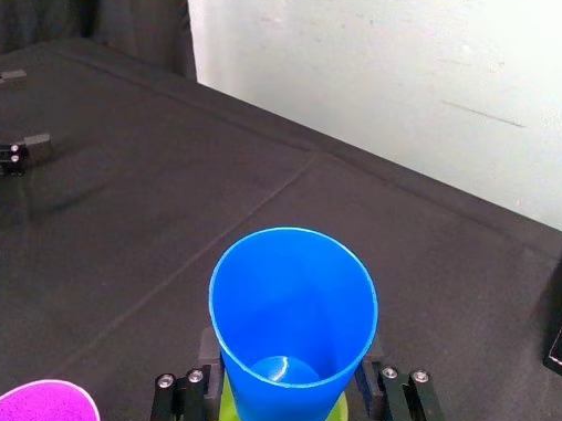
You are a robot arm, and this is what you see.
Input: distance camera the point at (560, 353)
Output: 0.297 metres
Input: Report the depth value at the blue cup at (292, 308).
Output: 0.186 metres
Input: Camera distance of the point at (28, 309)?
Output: 0.336 metres
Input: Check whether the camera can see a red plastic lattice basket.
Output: no
